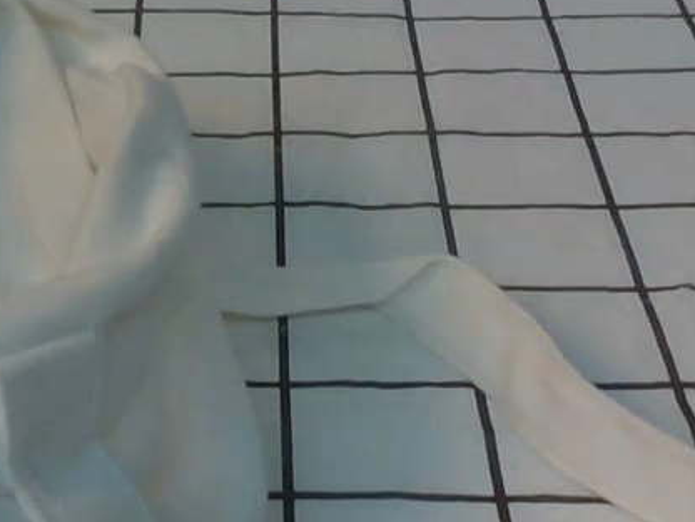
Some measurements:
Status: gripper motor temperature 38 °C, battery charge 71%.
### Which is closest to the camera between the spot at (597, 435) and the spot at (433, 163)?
The spot at (597, 435) is the nearer one.

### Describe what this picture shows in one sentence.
A pale fabric item, with a long strap stretching out to the right, lies on a white surface with a grid of black lines.

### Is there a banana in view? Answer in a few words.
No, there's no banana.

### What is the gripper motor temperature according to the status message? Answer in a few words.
38 °C

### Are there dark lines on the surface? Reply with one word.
Yes

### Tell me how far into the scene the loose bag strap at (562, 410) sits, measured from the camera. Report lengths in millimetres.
Estimated at 366 mm.

